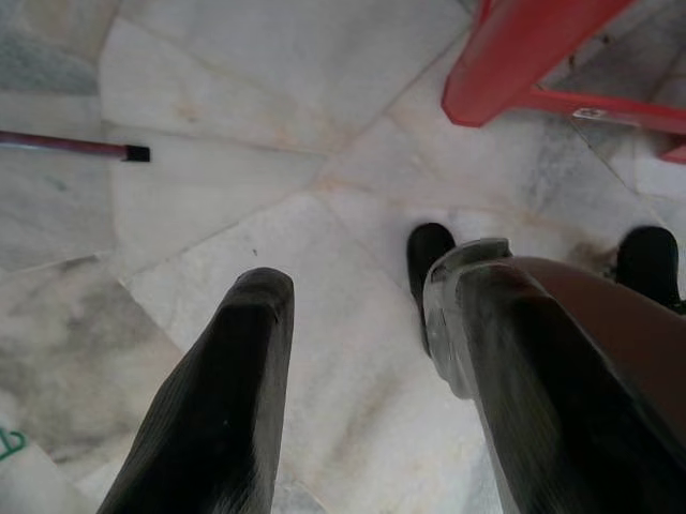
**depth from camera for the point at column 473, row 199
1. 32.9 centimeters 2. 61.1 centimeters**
2

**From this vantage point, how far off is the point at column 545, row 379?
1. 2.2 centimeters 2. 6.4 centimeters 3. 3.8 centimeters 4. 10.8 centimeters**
2

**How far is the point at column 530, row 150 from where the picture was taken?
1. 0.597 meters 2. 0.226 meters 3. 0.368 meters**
1

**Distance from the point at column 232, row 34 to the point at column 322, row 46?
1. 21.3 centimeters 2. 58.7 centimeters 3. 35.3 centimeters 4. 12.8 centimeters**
4

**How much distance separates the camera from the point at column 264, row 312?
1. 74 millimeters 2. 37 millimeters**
1

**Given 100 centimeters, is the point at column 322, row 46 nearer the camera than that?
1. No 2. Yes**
2

